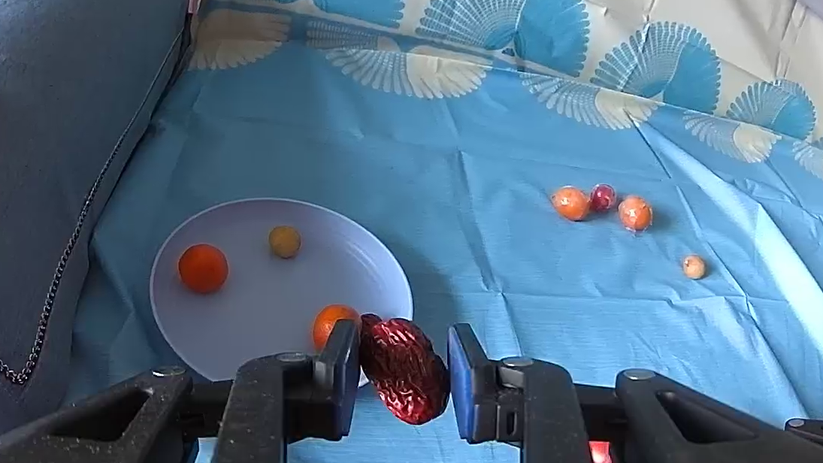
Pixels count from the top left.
> In terms of the image's left and right, which way does the red fruit seen at (412, 380) go to reach the small yellow fruit seen at (286, 241)?
left
> I'm curious, is the red fruit seen at (412, 380) narrower than 4 centimeters?
yep
> If the robot picked up the red fruit seen at (412, 380) and set it down at the pale blue plate seen at (270, 299), would the object move farther from the camera or closer to the camera?
farther
> Compared with the pale blue plate seen at (270, 299), is the red fruit seen at (412, 380) further right or left in the photo?
right
> Which way does the small yellow fruit seen at (286, 241) need to move relative to the camera to reach the red fruit seen at (412, 380), farther or closer?
closer
